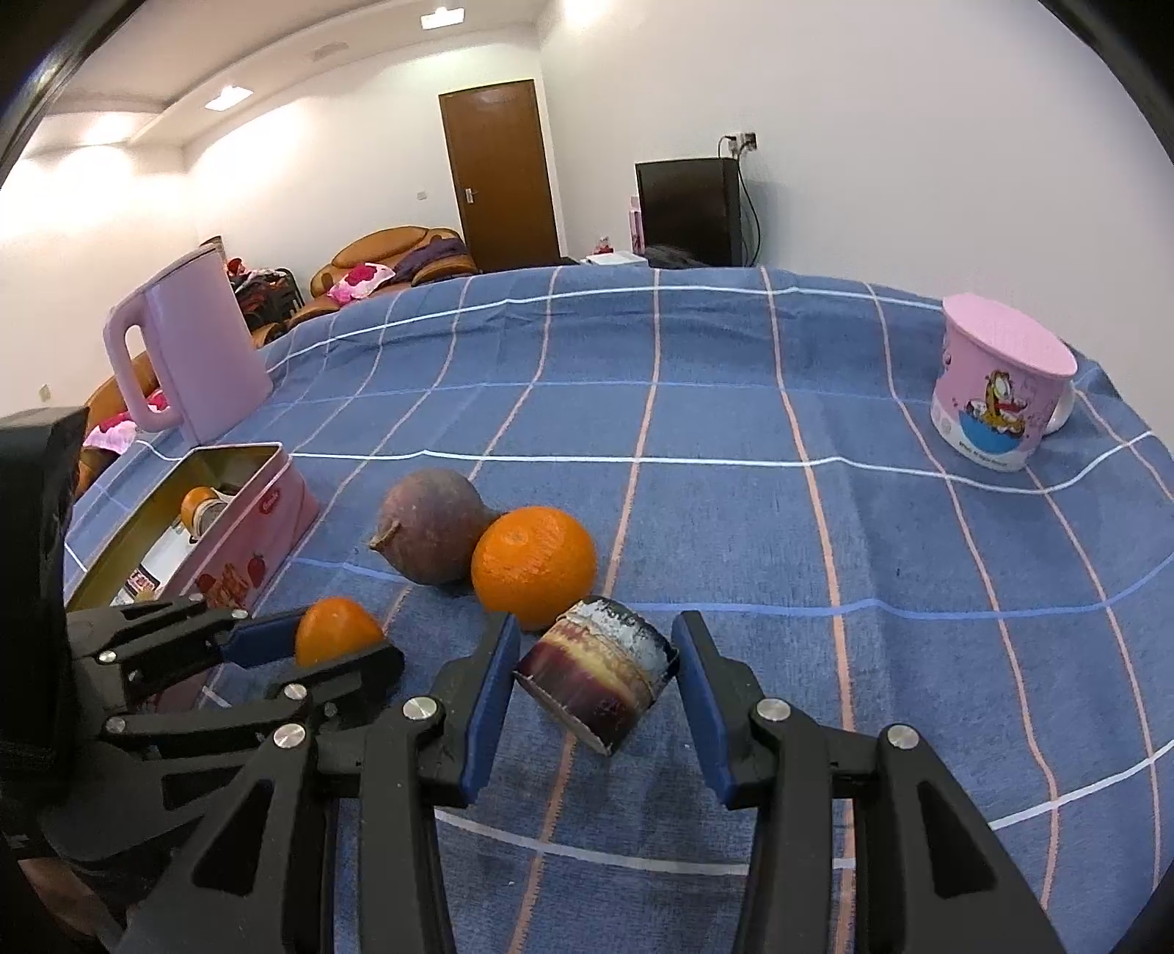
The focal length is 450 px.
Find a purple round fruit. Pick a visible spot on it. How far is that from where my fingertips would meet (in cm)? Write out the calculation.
Where the fingertips would meet: at (596, 629), depth ≈ 12.9 cm
Purple round fruit: at (434, 518), depth ≈ 15.8 cm
Ahead = object depth − fingertip depth = 15.8 − 12.9 = 2.9 cm
Right of the fingertips ≈ -5.9 cm
Down from the fingertips ≈ -3.2 cm
Total distance = √(ahead² + right² + down²) = √(2.9² + (-5.9)² + (-3.2)²) = 7.3 cm
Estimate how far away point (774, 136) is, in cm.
99.7
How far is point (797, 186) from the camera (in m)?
1.030
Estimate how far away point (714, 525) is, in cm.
19.1
